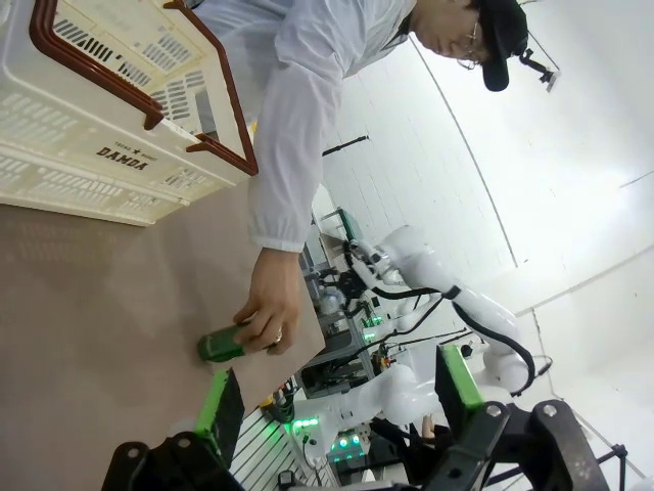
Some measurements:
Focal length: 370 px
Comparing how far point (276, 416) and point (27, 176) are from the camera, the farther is point (276, 416).
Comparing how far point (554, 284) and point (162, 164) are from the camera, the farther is point (554, 284).
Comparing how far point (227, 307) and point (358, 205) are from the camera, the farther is point (358, 205).
